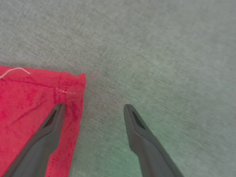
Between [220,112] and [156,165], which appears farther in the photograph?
[220,112]

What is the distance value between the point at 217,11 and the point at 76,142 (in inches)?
7.12

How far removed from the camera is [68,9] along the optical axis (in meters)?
0.116

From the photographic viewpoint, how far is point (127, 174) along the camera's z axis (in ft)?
0.423

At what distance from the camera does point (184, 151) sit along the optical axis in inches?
5.60

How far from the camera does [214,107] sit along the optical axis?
0.151m

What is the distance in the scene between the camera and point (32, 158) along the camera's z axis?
0.061 meters

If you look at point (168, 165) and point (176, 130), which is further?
point (176, 130)

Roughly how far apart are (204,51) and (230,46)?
31 mm

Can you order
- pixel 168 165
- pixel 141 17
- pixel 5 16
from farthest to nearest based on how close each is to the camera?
pixel 141 17
pixel 5 16
pixel 168 165

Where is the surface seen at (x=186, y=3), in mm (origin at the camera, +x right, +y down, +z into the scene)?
(64, -81, 149)

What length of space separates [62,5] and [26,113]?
0.091 m

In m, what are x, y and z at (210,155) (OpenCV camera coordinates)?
(0.081, 0.060, 0.150)

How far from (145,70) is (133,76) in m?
0.012

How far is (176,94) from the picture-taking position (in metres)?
0.140

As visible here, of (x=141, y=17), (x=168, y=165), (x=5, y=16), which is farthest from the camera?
(x=141, y=17)

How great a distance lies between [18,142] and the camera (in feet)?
0.336

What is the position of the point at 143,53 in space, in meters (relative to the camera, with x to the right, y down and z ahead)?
(0.021, -0.030, 0.132)

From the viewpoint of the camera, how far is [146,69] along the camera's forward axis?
0.133 meters

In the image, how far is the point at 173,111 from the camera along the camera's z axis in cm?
13.9

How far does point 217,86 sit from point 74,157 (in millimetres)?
141

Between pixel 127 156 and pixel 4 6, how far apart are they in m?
0.158

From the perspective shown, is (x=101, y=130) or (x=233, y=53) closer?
(x=101, y=130)
